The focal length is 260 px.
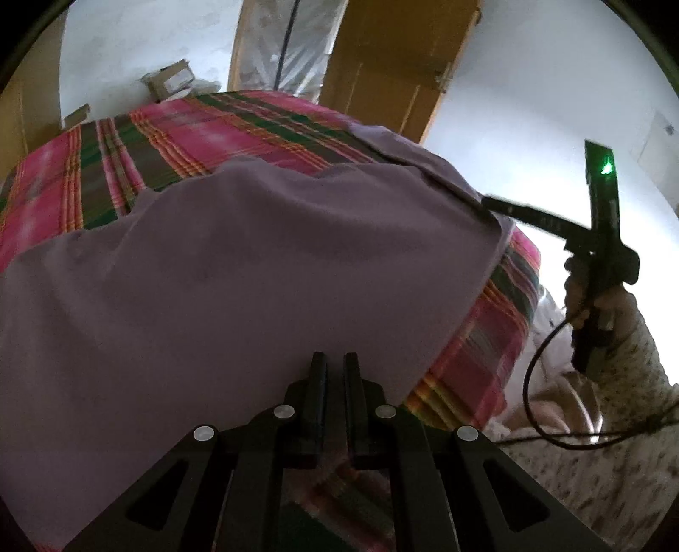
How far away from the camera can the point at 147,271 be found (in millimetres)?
111

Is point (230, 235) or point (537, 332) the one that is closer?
point (230, 235)

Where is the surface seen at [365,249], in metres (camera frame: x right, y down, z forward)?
(0.018, -0.027, 0.169)

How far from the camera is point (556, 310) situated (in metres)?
0.63

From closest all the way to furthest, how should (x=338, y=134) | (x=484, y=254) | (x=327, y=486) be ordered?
(x=327, y=486) → (x=484, y=254) → (x=338, y=134)

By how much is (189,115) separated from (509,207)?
48.5cm

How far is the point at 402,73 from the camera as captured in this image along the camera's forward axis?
103.2 cm

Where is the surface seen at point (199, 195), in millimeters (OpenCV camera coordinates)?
(-83, -57, 133)

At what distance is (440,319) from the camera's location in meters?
0.16

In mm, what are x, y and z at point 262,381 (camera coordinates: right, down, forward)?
(-34, 40, 108)

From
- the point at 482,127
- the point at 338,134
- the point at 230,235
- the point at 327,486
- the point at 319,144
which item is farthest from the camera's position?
the point at 482,127

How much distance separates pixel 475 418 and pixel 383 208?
16.5 centimetres

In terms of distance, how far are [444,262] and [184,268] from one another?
179mm

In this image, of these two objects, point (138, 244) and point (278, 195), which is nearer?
point (138, 244)

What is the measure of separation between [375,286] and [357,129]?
13.80 inches

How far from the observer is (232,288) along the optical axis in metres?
0.13

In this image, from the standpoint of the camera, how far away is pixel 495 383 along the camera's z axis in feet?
0.49

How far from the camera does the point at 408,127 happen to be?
1.18 metres

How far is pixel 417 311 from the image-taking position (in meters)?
0.16

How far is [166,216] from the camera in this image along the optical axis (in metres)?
0.12

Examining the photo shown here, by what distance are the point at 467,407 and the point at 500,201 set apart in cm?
18.9

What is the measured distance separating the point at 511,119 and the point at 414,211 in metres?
1.36

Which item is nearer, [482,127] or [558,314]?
[558,314]
